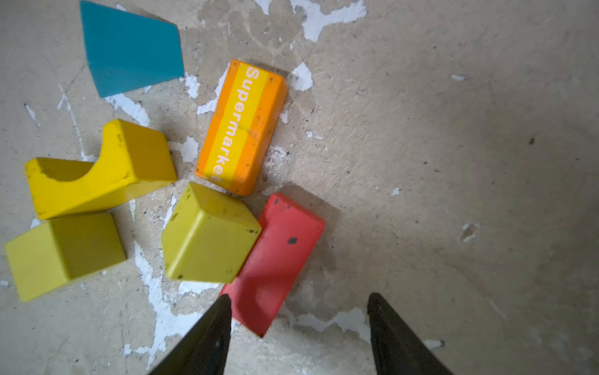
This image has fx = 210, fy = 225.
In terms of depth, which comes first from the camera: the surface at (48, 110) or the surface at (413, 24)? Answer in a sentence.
Checking the surface at (48, 110) against the surface at (413, 24), the one with less depth is the surface at (413, 24).

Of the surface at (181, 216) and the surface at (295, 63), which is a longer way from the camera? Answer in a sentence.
Of the surface at (181, 216) and the surface at (295, 63), the camera is farther from the surface at (295, 63).

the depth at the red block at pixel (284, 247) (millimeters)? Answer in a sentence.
The distance from the camera to the red block at pixel (284, 247) comes out to 100 millimeters.

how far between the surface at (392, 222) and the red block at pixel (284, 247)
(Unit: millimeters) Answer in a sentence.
As the crow flies, the surface at (392, 222) to the red block at pixel (284, 247) is 55 millimeters.

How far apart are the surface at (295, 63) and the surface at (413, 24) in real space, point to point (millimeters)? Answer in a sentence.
The segment joining the surface at (295, 63) and the surface at (413, 24) has a length of 62 millimeters.

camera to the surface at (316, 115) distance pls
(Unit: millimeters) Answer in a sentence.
The distance from the camera to the surface at (316, 115) comes out to 113 millimeters.

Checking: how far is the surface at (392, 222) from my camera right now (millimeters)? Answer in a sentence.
The surface at (392, 222) has a depth from the camera of 107 millimeters.

